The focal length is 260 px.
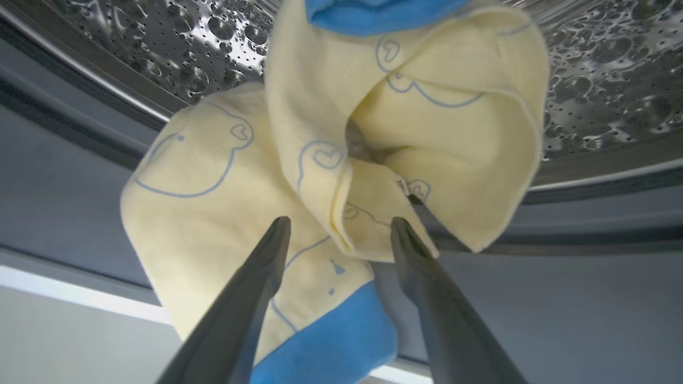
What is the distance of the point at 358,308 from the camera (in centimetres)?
10.9

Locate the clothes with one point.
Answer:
[341,159]

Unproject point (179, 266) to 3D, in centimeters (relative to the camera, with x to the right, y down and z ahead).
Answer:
(-6.9, 3.5, 11.0)

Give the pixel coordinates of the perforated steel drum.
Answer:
[597,80]

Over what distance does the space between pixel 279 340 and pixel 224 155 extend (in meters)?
0.083

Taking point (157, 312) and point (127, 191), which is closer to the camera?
point (127, 191)

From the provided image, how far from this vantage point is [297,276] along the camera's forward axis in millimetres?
113

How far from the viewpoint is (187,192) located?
0.115 metres

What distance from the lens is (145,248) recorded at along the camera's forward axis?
0.109m

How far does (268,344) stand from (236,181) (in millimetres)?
70

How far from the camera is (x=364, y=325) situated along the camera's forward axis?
10.7 centimetres

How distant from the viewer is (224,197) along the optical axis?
0.119 meters

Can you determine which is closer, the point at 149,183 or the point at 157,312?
the point at 149,183

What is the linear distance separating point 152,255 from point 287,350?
6.9 cm

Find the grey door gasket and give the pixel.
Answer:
(613,213)

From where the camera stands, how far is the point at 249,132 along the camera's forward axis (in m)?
0.127

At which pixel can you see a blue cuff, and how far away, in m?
(330, 347), 0.104 m

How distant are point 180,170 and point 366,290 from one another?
0.098m

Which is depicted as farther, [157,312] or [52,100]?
[157,312]

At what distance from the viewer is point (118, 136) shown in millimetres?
119

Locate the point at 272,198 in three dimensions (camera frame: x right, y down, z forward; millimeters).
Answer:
(-32, 6, 123)
